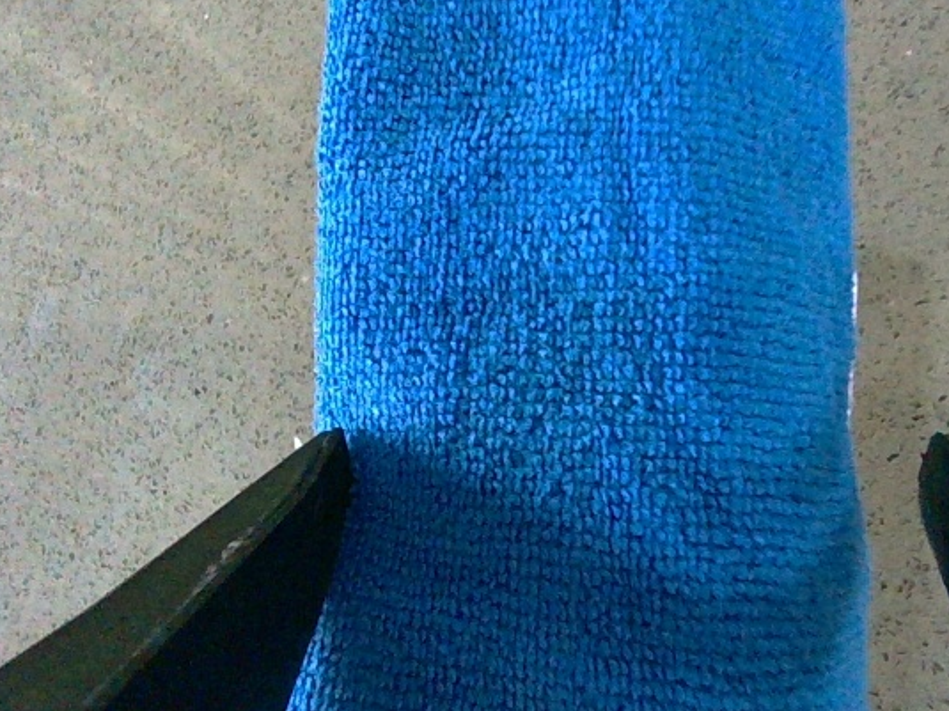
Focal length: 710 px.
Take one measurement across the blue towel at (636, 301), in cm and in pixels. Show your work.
Real size ≈ 8.1 cm
Edges: (316, 301), (855, 301)
Apparent size = 855 − 316 = 539 px
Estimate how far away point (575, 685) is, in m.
0.08
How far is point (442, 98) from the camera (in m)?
0.10
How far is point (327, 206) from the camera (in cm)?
10.4
